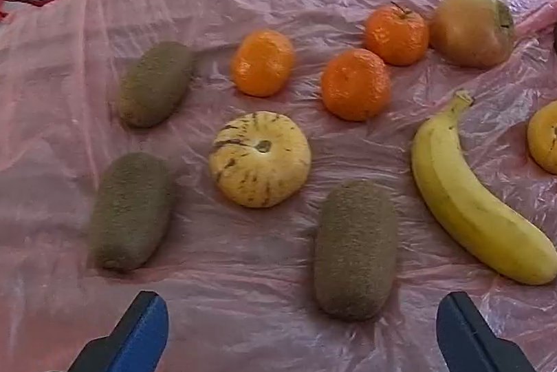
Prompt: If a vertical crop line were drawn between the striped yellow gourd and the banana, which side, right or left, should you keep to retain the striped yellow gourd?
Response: left

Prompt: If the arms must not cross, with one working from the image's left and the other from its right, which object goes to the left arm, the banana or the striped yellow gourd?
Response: the striped yellow gourd

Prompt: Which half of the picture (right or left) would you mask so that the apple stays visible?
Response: left

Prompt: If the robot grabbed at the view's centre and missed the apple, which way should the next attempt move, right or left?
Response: right

